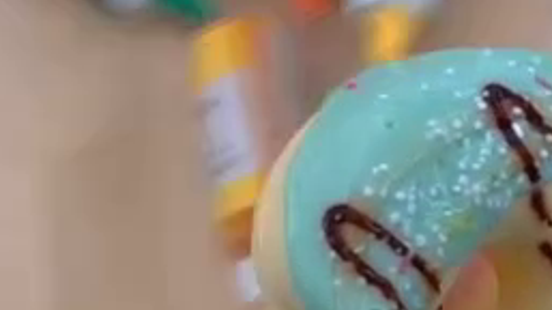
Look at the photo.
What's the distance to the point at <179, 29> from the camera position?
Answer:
286 mm
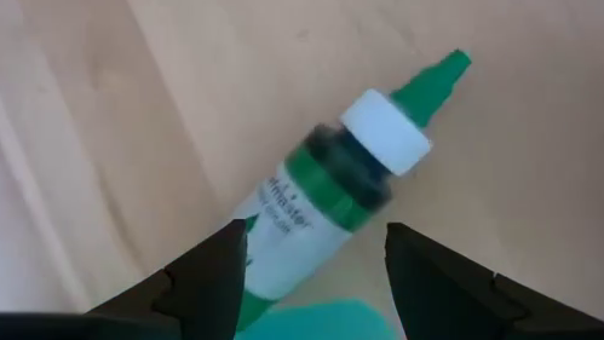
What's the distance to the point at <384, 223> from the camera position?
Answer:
147 mm
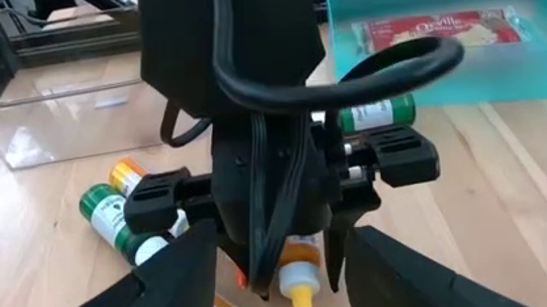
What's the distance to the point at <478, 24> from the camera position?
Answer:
521 mm
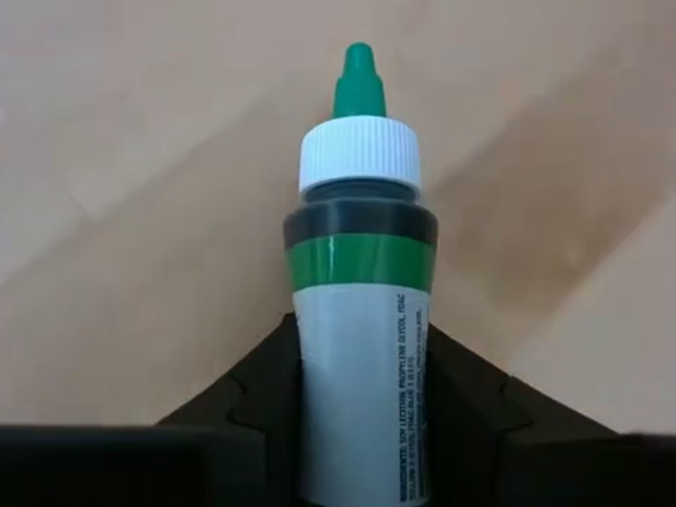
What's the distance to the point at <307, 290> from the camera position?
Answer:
83 mm
